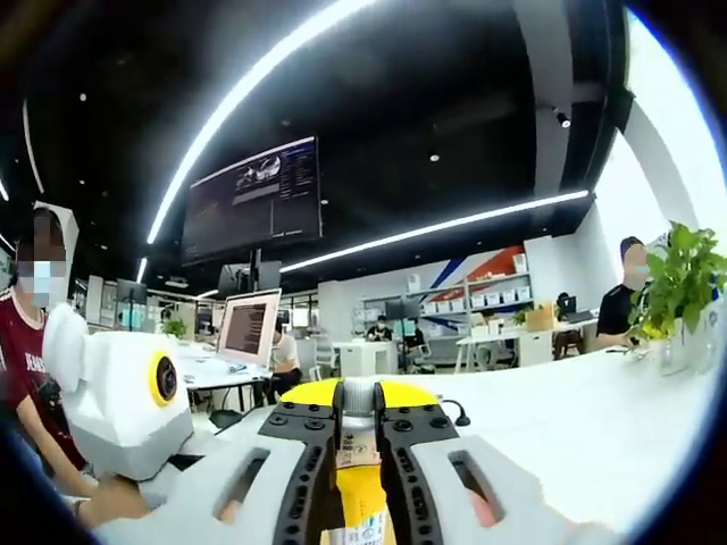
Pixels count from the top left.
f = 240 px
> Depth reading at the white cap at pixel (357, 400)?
about 0.11 m
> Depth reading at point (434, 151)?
about 2.17 m
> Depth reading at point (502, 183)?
about 2.89 m
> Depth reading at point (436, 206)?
about 3.55 m
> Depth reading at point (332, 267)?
about 5.56 m
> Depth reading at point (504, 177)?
about 2.77 m
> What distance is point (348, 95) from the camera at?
about 1.75 m
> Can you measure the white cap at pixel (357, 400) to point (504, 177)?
about 3.64 m
